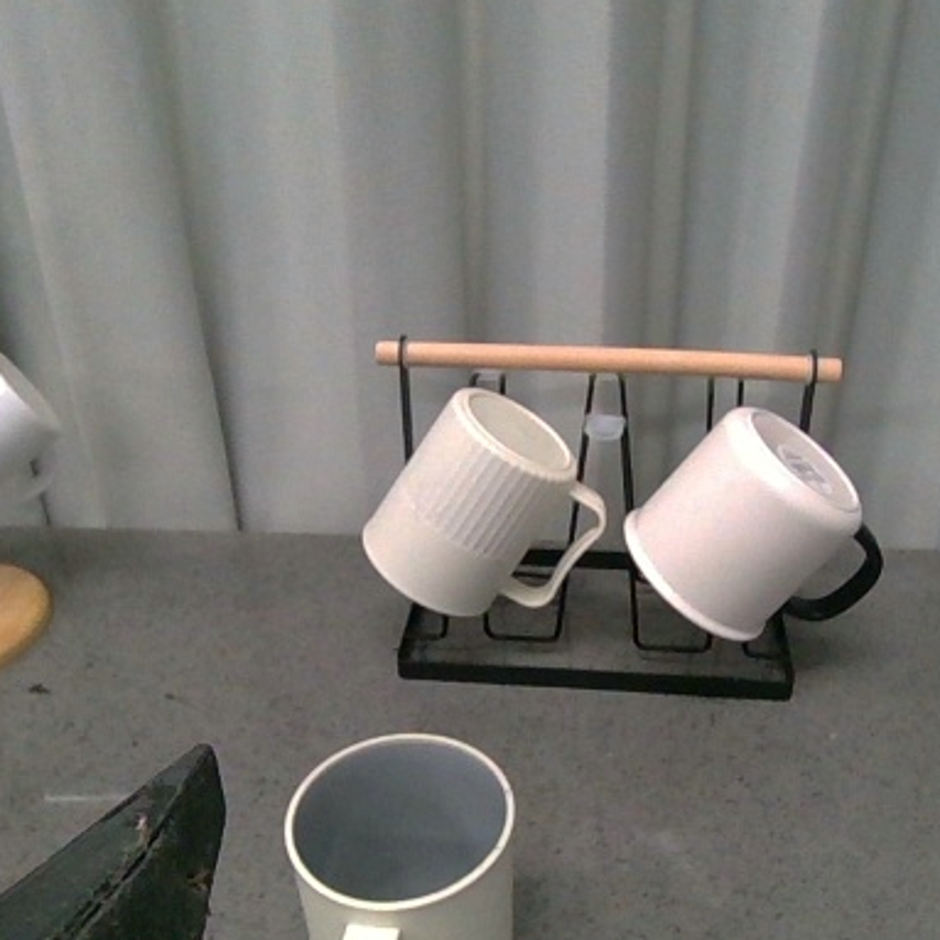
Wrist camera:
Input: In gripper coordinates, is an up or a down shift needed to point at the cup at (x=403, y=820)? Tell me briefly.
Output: It's down in the gripper's frame.
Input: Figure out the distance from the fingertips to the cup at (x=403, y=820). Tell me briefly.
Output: That's about 32.0 centimetres.
